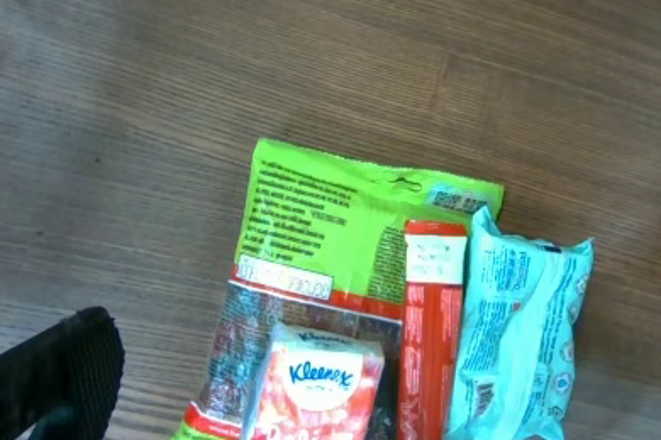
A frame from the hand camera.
If the image is rotated 180 degrees, which side of the pale teal plastic packet at pixel (526, 275) does the green packet at pixel (331, 203) end up on: right or left?
(A) right
(B) left
A
Suppose the green packet at pixel (331, 203) is centered in the frame; which way should the camera turn to center the pale teal plastic packet at pixel (526, 275) instead, left or right?
(A) left
(B) right
B
Rotating the picture 90 degrees counterclockwise, which would sit farther right, the green packet at pixel (331, 203) or the pale teal plastic packet at pixel (526, 275)?
(A) the green packet
(B) the pale teal plastic packet
B
